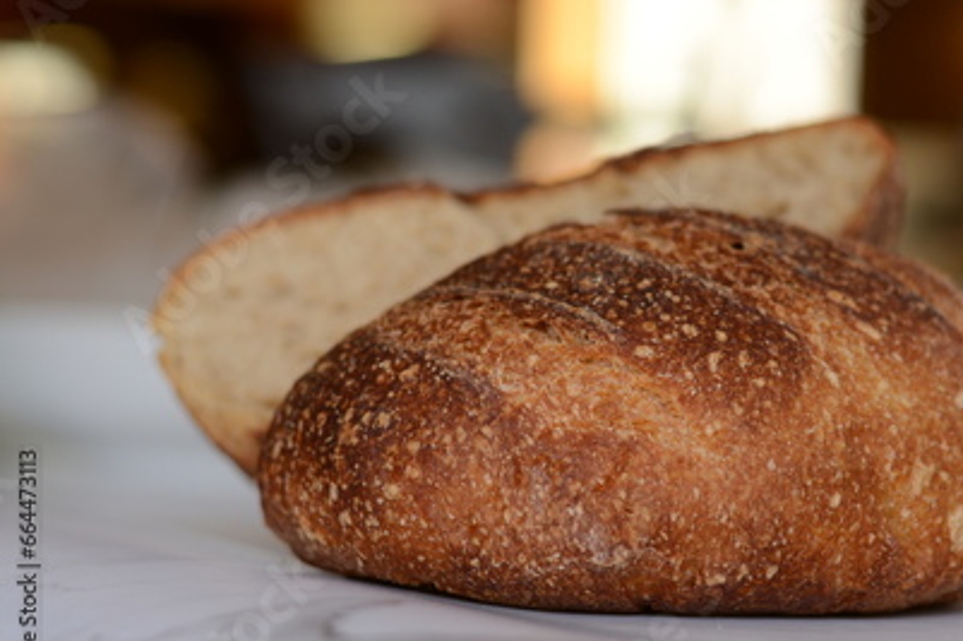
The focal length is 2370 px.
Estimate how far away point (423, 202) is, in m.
0.74
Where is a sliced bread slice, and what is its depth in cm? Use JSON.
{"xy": [435, 234], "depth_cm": 74.2}
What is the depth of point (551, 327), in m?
0.63
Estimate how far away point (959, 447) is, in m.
0.66
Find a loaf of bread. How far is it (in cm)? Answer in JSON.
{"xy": [678, 433], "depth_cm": 61.4}
